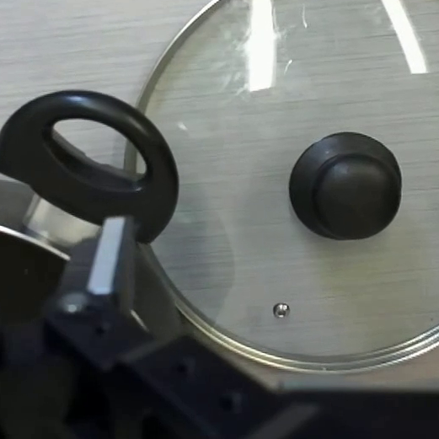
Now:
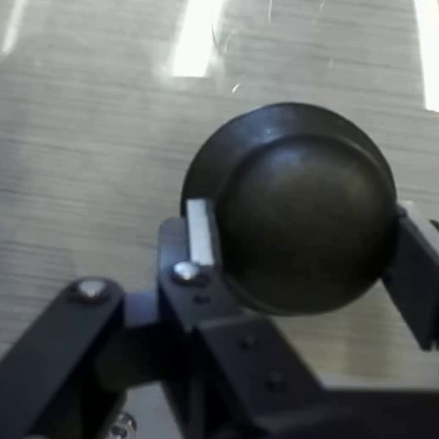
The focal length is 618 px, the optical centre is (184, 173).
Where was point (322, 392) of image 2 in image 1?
on the gripper
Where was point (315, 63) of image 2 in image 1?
[341, 67]
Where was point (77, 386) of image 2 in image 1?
on the gripper
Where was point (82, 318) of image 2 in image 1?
on the gripper
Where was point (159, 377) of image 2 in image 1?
on the gripper
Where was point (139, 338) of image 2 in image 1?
on the gripper
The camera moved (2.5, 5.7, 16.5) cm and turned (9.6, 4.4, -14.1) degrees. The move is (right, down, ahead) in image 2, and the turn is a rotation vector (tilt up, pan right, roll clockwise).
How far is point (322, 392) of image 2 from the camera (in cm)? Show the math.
In image 1: it moves with the camera, so can't triangulate
Estimated depth ≈ 8.7 cm
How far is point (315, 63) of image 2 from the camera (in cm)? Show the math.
In image 1: (341, 67)
Lens distortion: small
With the camera's turn undone = (341, 67) rotated by (-9.6, -4.4, 14.1) degrees = (298, 206)
Parallax in y = 206 - 63 = 143 px
Pixels from centre = 206 - 173 = 33 px
Depth = (focal length · move down - pixels from centre · move ahead) / parallax = (618 · 5.7 - 33 · 16.5) / 143 = (3522.6 - 544.5) / 143 = 2978.1 / 143 = 20.8 cm
